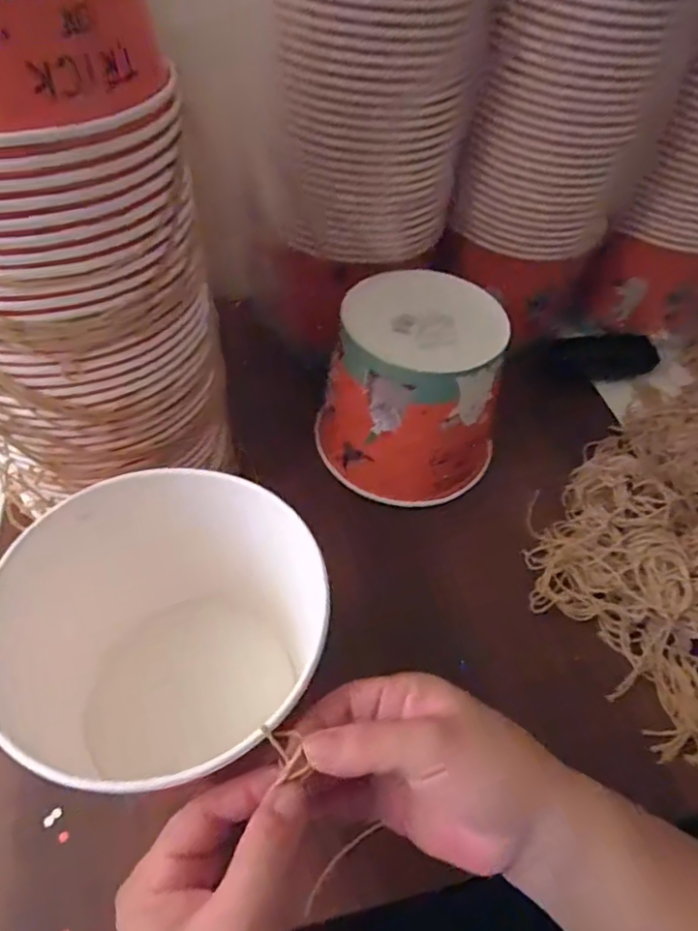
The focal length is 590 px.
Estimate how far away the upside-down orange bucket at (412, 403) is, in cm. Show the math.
Edge pixels: (412, 269), (412, 508)
Physical span ≈ 19.6 cm
Span in pixels = 508 - 269 = 239 px
Depth = focal length × physical span / span in pixels = 590 × 19.6 / 239 = 48.4 cm
